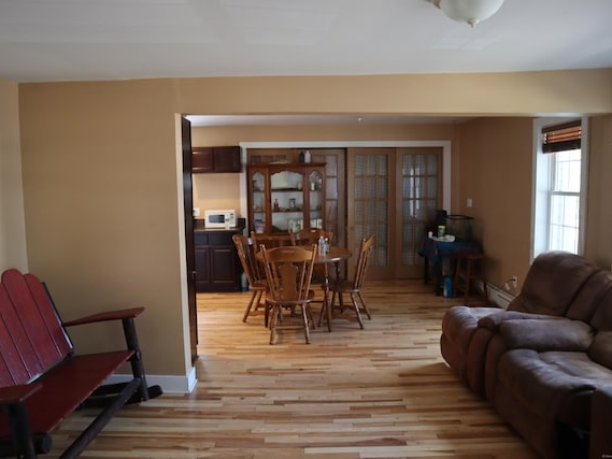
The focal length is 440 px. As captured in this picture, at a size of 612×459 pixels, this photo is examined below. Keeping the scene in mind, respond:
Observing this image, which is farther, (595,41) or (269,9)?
(595,41)

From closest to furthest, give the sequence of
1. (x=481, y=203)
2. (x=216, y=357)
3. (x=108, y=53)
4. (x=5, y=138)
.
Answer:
(x=108, y=53) < (x=5, y=138) < (x=216, y=357) < (x=481, y=203)

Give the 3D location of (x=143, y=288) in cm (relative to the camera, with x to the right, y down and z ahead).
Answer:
(-121, 44, 321)

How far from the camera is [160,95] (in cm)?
310

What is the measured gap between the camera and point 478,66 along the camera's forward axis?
3.01 meters

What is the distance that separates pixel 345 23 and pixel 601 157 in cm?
246

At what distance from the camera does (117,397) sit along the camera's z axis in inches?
106

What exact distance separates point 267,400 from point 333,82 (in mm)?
2351

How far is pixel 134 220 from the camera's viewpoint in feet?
10.4

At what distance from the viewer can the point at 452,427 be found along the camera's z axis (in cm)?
278

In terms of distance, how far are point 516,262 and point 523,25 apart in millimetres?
3188

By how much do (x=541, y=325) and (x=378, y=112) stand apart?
183 centimetres

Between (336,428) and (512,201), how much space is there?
11.1 ft

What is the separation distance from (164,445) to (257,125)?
4.81m

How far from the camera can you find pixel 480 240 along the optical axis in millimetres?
5822

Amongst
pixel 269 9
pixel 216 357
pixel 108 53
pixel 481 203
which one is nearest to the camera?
pixel 269 9

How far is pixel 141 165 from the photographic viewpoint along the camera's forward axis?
3131mm

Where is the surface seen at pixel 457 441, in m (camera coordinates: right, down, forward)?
(0.91, 1.27, 2.63)

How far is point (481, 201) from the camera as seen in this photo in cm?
579

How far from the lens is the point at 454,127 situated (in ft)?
21.6

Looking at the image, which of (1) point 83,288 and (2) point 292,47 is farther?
(1) point 83,288

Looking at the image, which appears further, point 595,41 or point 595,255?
point 595,255

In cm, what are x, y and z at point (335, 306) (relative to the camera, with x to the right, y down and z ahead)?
(34, 90, 506)
